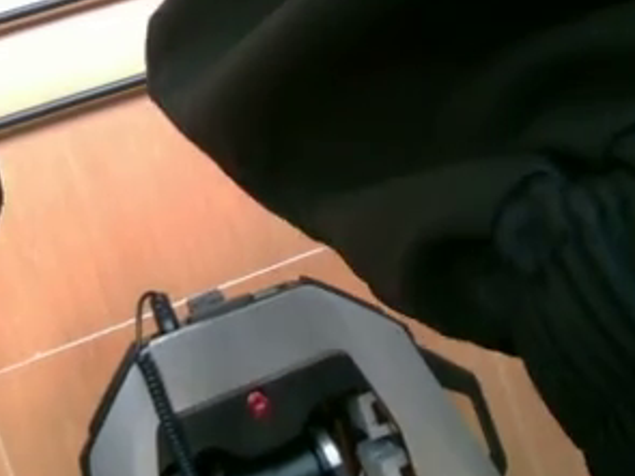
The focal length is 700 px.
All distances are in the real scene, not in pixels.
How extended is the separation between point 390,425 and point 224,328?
0.990ft

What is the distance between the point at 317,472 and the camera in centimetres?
97.6

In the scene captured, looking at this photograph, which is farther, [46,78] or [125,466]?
[46,78]

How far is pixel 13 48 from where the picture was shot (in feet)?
3.44

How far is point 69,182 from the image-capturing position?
3.547ft

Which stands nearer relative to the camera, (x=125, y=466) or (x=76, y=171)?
(x=125, y=466)

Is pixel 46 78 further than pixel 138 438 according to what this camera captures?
Yes

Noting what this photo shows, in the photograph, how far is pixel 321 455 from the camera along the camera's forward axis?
977 millimetres

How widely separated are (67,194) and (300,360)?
0.46 meters

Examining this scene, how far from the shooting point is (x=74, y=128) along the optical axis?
108.1cm

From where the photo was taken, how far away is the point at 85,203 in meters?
1.09

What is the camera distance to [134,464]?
871mm

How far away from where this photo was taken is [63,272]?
3.550ft

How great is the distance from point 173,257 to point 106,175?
0.17 meters

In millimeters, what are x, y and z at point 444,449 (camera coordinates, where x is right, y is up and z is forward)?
(159, -273, 977)

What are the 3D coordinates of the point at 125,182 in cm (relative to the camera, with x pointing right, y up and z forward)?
(-31.2, 9.1, 110.9)

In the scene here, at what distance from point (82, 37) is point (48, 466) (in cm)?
68.2

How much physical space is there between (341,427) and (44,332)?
475mm

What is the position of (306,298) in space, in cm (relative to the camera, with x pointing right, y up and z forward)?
(-1.8, -7.6, 92.4)

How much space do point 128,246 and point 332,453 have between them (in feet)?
1.46

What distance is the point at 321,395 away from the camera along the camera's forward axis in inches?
37.12
